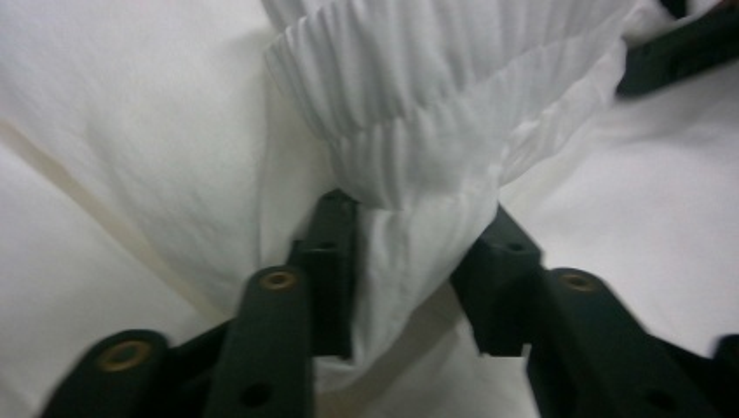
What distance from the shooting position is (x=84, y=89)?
0.136m

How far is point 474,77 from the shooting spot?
0.081m

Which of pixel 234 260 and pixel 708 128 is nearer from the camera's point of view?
pixel 234 260

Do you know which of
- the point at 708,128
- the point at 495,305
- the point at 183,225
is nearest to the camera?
the point at 495,305

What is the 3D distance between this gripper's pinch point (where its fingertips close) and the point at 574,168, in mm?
81

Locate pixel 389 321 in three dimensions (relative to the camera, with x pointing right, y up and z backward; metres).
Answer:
(0.004, -0.025, -0.086)

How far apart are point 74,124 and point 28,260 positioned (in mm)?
49

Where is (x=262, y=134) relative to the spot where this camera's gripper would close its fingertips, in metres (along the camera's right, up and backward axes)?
(-0.039, 0.019, -0.011)

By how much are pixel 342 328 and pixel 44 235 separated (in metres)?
0.097

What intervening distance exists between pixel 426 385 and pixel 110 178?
11.5 centimetres

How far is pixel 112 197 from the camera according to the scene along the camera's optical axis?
0.118m

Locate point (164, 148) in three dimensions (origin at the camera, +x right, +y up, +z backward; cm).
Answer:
(-6.9, 2.0, -12.6)

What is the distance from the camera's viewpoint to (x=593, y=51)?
94 mm

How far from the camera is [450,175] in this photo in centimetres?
8.3

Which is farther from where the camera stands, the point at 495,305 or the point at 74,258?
the point at 74,258

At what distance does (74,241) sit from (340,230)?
8.7 cm

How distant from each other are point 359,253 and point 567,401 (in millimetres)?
49

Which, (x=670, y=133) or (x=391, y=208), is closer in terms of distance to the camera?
(x=391, y=208)

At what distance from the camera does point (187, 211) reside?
0.099 m

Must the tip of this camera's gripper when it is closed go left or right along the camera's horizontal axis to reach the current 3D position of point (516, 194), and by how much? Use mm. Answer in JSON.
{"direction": "right", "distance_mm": 44}

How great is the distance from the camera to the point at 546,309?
0.068 metres

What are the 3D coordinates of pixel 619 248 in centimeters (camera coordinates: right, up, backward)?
(9.1, -1.4, -13.7)

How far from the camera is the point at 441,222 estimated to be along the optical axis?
83 mm

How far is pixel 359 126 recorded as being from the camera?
8.6 centimetres

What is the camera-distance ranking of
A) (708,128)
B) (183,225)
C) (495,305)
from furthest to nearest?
1. (708,128)
2. (183,225)
3. (495,305)

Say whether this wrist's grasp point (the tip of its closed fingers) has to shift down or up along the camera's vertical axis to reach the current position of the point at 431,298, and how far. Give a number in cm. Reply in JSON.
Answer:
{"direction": "down", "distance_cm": 2.9}

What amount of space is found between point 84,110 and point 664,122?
0.756 feet
